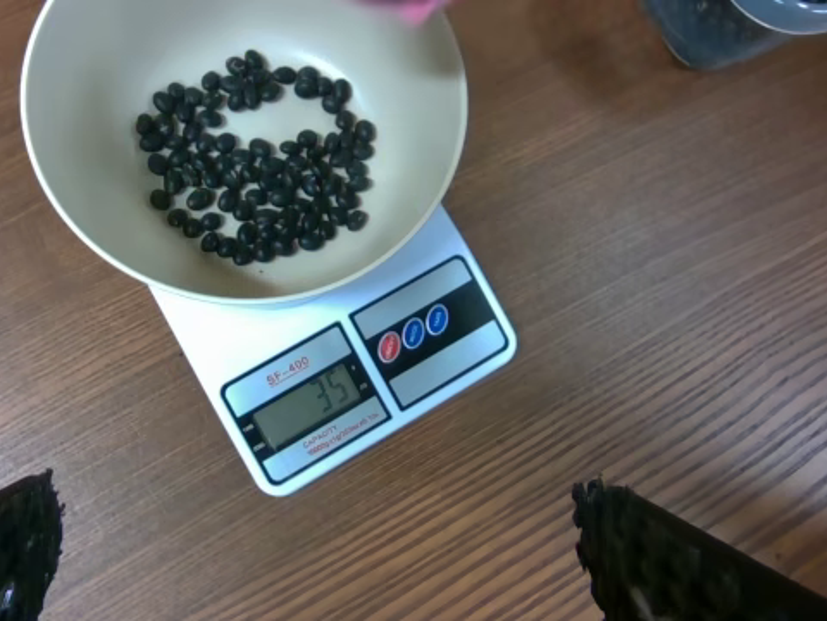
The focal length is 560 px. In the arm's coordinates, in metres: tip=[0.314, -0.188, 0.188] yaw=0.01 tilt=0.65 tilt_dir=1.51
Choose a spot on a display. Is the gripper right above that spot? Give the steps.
Display: at (317, 399)
Spot straight below the gripper: (309, 450)
Error right in the picture ~ 0.003 m
Error up in the picture ~ 0.025 m
Picture right, in the arm's axes = (cos(yaw), sin(yaw)) = (cos(0.01), sin(0.01)) = (1.000, 0.010)
Picture up, in the arm's axes = (-sin(yaw), cos(yaw)) = (-0.010, 1.000)
Move = error right * picture right + error up * picture up = 0.003 * (1.000, 0.010) + 0.025 * (-0.010, 1.000) = (0.003, 0.025) m
Target = tip + move = (0.314, -0.188) + (0.003, 0.025) = (0.317, -0.163) m
Length of the move = sqrt(0.003**2 + 0.025**2) = 0.025 m
Lined up (within 0.02 m)? 0.025 >= 0.02, so no
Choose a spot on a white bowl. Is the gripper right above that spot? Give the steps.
White bowl: at (114, 49)
Spot straight below the gripper: (309, 450)
Error right in the picture ~ -0.090 m
Error up in the picture ~ 0.175 m
Picture right, in the arm's axes = (cos(yaw), sin(yaw)) = (cos(0.01), sin(0.01)) = (1.000, 0.010)
Picture up, in the arm's axes = (-sin(yaw), cos(yaw)) = (-0.010, 1.000)
Move = error right * picture right + error up * picture up = -0.090 * (1.000, 0.010) + 0.175 * (-0.010, 1.000) = (-0.092, 0.174) m
Target = tip + move = (0.314, -0.188) + (-0.092, 0.174) = (0.222, -0.014) m
Length of the move = sqrt((-0.092)**2 + 0.174**2) = 0.197 m
Lined up (within 0.02 m)? 0.197 >= 0.02, so no
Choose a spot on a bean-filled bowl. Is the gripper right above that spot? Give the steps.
Bean-filled bowl: at (245, 126)
Spot straight below the gripper: (309, 450)
Error right in the picture ~ -0.034 m
Error up in the picture ~ 0.156 m
Picture right, in the arm's axes = (cos(yaw), sin(yaw)) = (cos(0.01), sin(0.01)) = (1.000, 0.010)
Picture up, in the arm's axes = (-sin(yaw), cos(yaw)) = (-0.010, 1.000)
Move = error right * picture right + error up * picture up = -0.034 * (1.000, 0.010) + 0.156 * (-0.010, 1.000) = (-0.036, 0.156) m
Target = tip + move = (0.314, -0.188) + (-0.036, 0.156) = (0.278, -0.032) m
Length of the move = sqrt((-0.036)**2 + 0.156**2) = 0.160 m
Lined up (within 0.02 m)? 0.160 >= 0.02, so no
